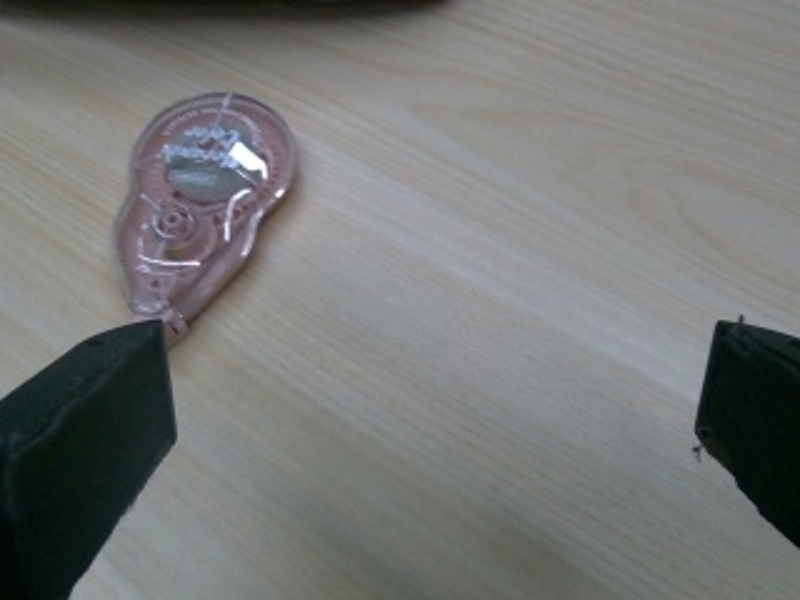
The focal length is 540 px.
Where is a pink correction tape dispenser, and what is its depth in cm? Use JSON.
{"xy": [213, 163], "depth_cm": 16.6}
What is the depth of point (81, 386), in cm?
6.5
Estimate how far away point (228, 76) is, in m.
0.202
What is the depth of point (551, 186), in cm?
17.6
